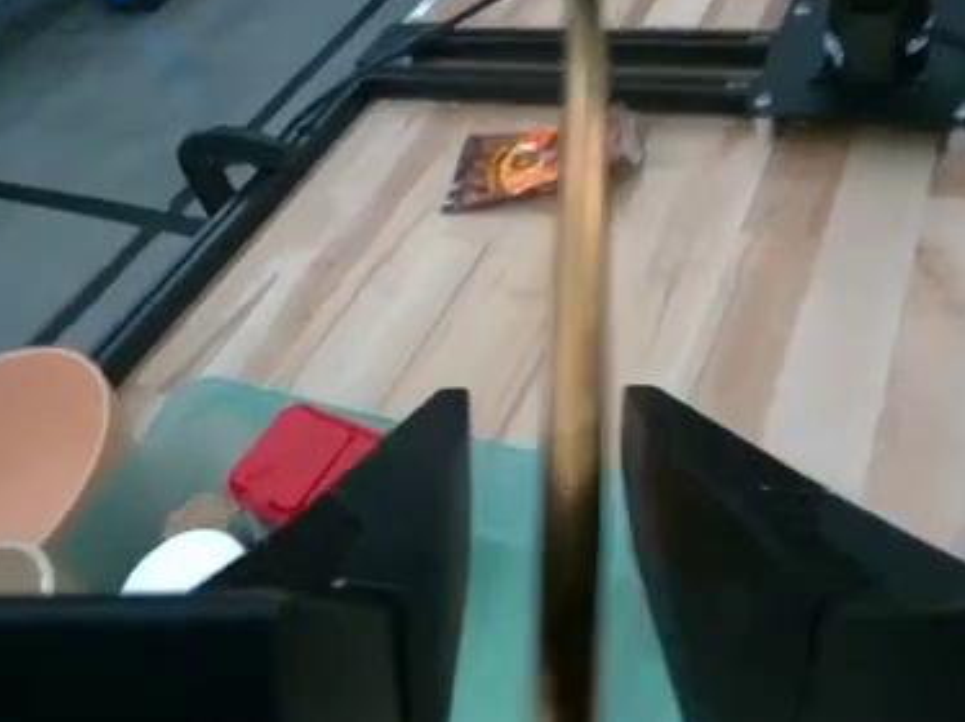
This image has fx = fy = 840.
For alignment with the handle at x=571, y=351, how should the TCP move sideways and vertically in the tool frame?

0.001 meters to the right; 0.014 meters up

